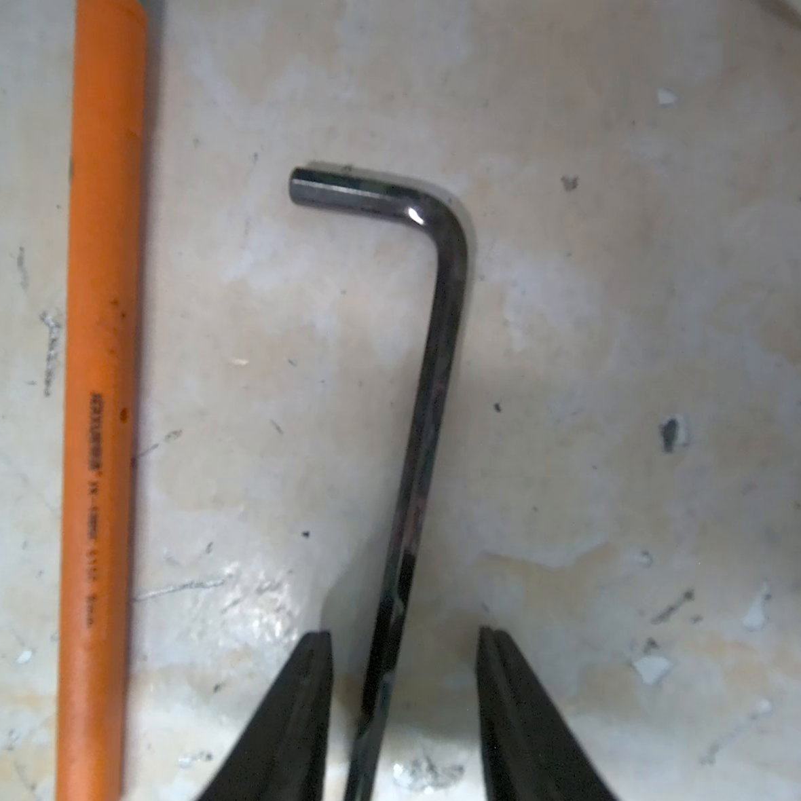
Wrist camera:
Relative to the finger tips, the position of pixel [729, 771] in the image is lower.
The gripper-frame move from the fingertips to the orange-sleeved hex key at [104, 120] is 50 mm left, 93 mm up and 30 mm forward.
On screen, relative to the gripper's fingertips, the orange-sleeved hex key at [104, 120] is higher.
